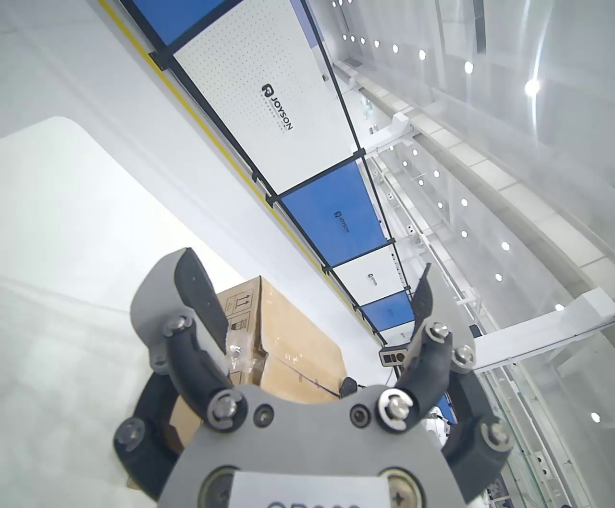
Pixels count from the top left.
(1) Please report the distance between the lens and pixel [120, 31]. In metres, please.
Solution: About 1.3 m
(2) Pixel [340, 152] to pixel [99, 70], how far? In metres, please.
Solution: About 1.8 m
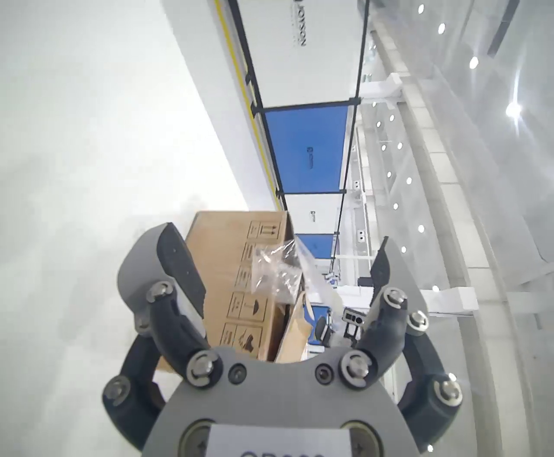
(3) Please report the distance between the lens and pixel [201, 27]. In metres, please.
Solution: About 1.3 m
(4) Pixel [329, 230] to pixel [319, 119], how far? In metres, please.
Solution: About 2.3 m
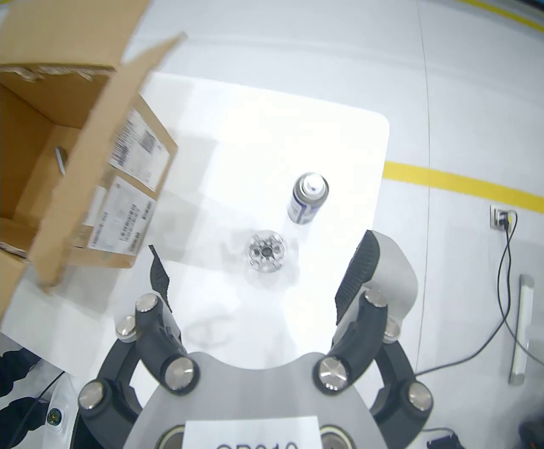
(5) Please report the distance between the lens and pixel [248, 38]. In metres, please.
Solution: About 1.2 m
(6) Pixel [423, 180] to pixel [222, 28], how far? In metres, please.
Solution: About 1.5 m
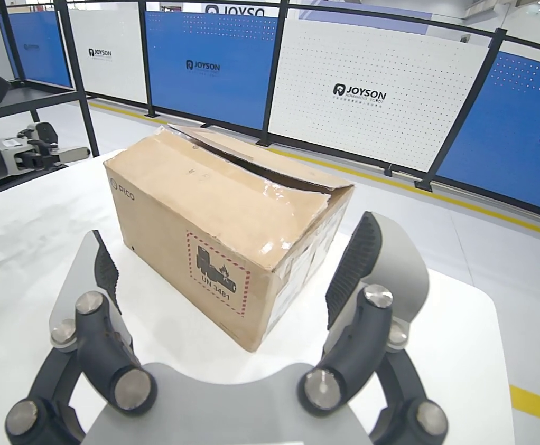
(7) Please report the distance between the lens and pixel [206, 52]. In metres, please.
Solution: About 2.2 m
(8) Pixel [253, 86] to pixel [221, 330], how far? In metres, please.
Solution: About 2.4 m
